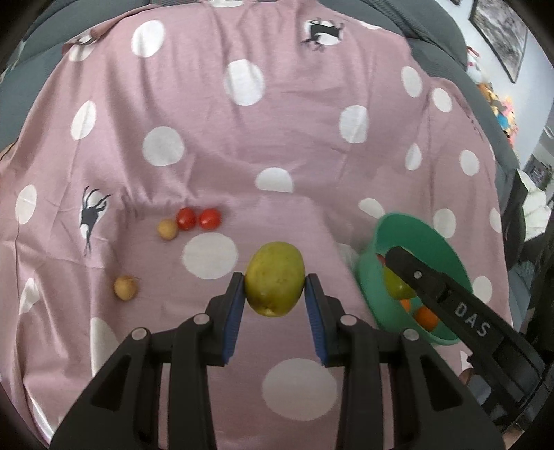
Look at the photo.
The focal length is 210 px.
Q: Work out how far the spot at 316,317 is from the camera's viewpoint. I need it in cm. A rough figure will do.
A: From where the picture was taken, the spot at 316,317 is about 8 cm away.
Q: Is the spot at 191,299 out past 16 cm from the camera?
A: Yes
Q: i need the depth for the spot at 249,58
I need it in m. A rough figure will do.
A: Along the camera's viewing axis, the spot at 249,58 is 0.24 m out.
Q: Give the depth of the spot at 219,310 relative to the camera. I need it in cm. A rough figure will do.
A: In camera coordinates, the spot at 219,310 has a depth of 8 cm.
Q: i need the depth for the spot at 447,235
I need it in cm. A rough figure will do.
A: The spot at 447,235 is at a depth of 36 cm.
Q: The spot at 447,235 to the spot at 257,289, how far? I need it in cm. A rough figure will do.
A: The Euclidean distance from the spot at 447,235 to the spot at 257,289 measures 47 cm.
